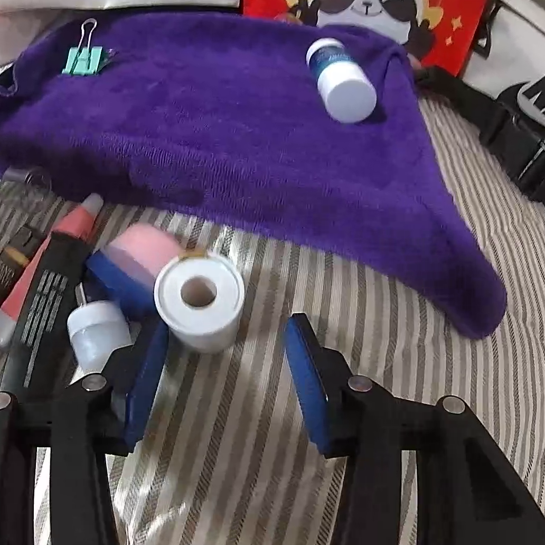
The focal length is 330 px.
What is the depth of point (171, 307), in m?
0.10
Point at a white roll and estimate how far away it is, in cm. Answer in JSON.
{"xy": [199, 302], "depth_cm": 10.8}
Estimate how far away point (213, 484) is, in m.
0.09
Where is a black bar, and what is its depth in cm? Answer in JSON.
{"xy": [44, 302], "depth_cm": 11.4}
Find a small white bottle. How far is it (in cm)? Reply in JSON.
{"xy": [96, 334], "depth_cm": 10.4}
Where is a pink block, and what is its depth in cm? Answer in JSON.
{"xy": [144, 252], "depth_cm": 12.5}
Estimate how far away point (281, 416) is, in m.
0.11
